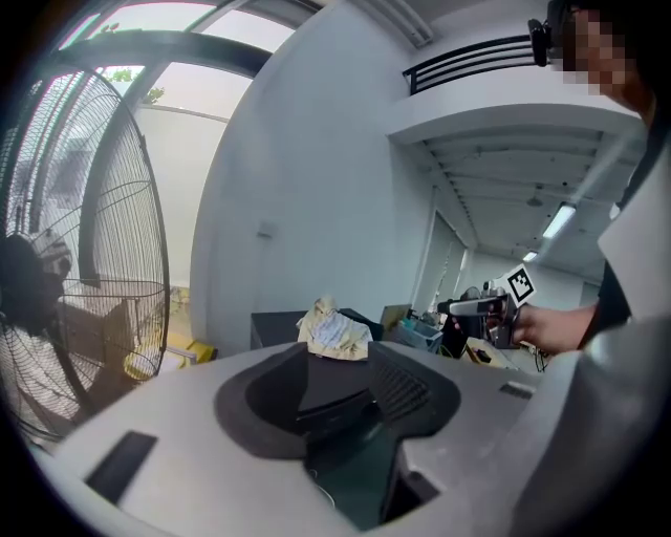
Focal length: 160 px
the surface at (217, 265) camera depth: 0.723 meters
sensor-to-surface at (413, 321) distance: 1.930 meters
viewer distance to the surface at (436, 281): 3.150 meters
